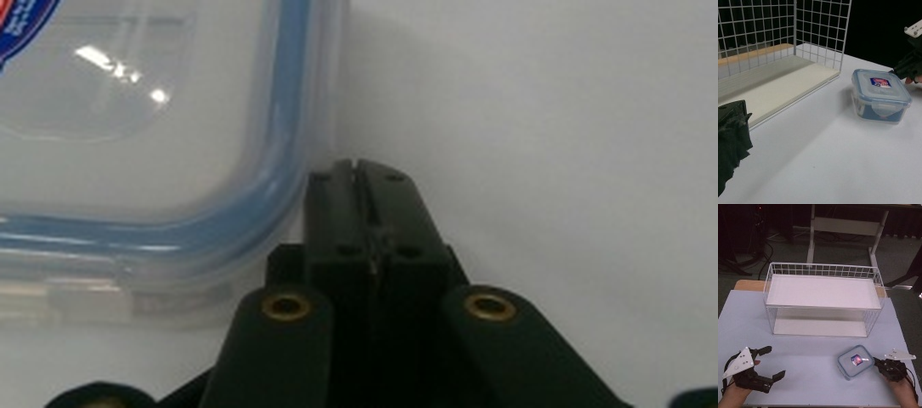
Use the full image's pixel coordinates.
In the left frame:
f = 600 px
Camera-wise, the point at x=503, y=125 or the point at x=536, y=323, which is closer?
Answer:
The point at x=536, y=323
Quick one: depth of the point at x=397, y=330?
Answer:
7.9 centimetres
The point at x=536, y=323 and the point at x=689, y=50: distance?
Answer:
11.8 centimetres
